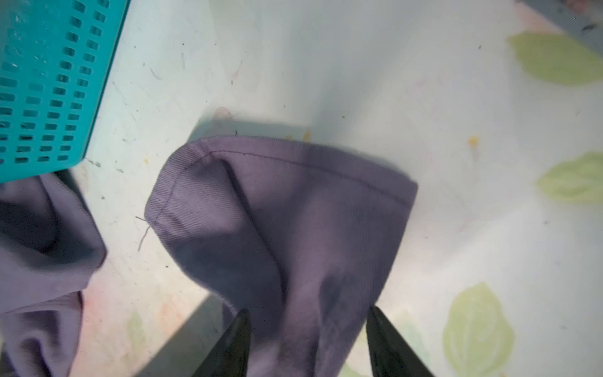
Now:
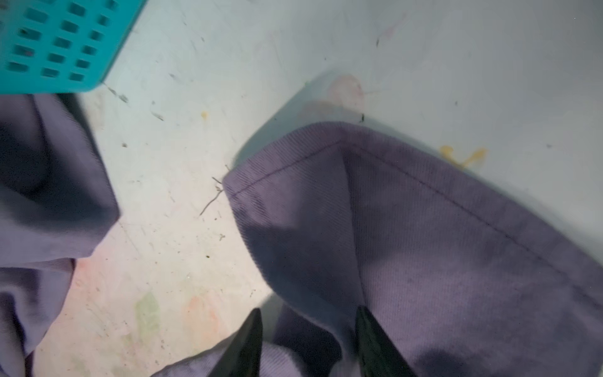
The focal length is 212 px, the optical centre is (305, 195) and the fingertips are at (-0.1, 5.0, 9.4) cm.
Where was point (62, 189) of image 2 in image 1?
[65, 242]
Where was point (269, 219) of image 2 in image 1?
[185, 229]
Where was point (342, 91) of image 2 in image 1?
[220, 119]
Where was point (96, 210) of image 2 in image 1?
[88, 251]
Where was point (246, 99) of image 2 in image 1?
[169, 142]
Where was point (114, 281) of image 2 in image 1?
[110, 309]
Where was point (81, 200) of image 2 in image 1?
[77, 246]
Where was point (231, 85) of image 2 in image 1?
[158, 135]
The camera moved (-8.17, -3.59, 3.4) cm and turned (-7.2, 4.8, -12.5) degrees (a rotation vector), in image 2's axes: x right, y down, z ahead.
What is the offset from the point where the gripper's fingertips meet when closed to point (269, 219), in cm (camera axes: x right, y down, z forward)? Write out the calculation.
In image 1: (185, 229)
Lens distortion: small
Corrected for the turn = (185, 229) rotated by (7.2, -4.8, 12.5) degrees = (159, 173)
Shift in x = 159 - 269 = -110 px
Pixels from centre = 159 - 305 = -146 px
Depth = (focal length * move right - pixels from centre * move ahead) / shift = (212 * (-8.17) - (-146) * 3.4) / (-110) = (-1732.04 - (-496.4)) / (-110) = -1235.64 / (-110) = 11.2 cm
Right of the camera = (x - centre x) * depth / focal length = (269 - 305) * 11.2 / 212 = -1.9 cm
Down from the camera = (y - centre y) * depth / focal length = (219 - 195) * 11.2 / 212 = 1.3 cm
From the fingertips = (right, down, depth) - fingertips = (-1.9, 1.3, 11.2) - (-0.1, 5.0, 9.4) = (-1.8, -3.7, 1.8) cm
Between the fingers? no
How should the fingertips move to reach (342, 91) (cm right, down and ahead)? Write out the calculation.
In image 1: (220, 119)
Lens distortion: small
Corrected for the turn = (220, 119) rotated by (7.2, -4.8, 12.5) degrees = (216, 63)
Shift in x = 216 - 342 = -126 px
Pixels from centre = 216 - 305 = -89 px
Depth = (focal length * move right - pixels from centre * move ahead) / shift = (212 * (-8.17) - (-89) * 3.4) / (-126) = (-1732.04 - (-302.6)) / (-126) = -1429.44 / (-126) = 11.3 cm
Right of the camera ≈ 2.0 cm
Down from the camera ≈ -5.2 cm
From the fingertips = (right, down, depth) - fingertips = (2.0, -5.2, 11.3) - (-0.1, 5.0, 9.4) = (2.1, -10.2, 1.9) cm
Between the fingers? no
